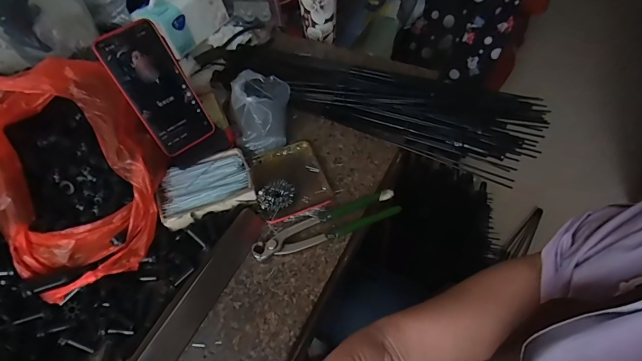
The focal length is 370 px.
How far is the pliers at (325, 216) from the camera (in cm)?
47.9
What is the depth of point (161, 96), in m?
0.469
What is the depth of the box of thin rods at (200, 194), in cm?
50.3
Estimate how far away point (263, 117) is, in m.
0.528
